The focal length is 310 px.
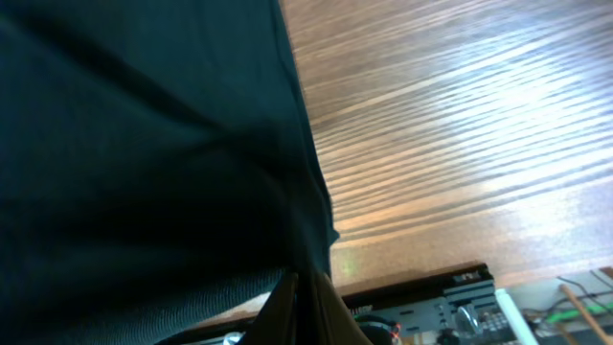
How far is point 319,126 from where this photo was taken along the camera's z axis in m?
0.226

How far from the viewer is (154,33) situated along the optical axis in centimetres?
18.8

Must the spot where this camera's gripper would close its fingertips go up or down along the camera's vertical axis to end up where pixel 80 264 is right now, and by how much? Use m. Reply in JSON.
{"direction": "down", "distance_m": 0.055}

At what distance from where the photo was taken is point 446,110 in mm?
219

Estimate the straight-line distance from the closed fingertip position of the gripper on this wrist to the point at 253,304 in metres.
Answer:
0.310

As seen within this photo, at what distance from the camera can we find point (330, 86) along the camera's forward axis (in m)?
0.208

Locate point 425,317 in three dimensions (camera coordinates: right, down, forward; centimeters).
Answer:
(13.2, 15.8, 33.4)

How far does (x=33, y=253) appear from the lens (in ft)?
0.946

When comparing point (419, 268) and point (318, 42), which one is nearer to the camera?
point (318, 42)

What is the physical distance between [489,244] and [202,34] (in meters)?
0.317

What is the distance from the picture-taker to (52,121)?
0.726 ft

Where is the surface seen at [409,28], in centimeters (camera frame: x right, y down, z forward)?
(6.4, -8.6, 18.6)

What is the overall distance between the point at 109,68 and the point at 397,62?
0.187m

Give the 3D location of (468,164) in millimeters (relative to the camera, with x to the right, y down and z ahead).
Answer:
(132, -6, 248)

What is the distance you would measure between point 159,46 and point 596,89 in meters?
0.291

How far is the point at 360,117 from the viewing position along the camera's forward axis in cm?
22.2

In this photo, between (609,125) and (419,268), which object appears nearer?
(609,125)

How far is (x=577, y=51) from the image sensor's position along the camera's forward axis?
19.4 centimetres

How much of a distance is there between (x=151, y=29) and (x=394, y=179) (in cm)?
20.3

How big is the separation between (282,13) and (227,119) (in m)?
0.079

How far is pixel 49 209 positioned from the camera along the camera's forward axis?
264mm

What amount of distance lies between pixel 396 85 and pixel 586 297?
7.099 ft

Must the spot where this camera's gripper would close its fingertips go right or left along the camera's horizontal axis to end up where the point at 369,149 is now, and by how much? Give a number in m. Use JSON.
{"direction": "right", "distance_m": 0.050}

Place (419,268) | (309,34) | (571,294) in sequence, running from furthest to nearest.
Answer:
(571,294), (419,268), (309,34)

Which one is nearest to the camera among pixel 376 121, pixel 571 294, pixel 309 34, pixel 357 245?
pixel 309 34

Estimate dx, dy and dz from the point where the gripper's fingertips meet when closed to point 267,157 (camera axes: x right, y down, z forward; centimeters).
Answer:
(-2.6, -4.5, 13.6)

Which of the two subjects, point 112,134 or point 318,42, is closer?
point 318,42
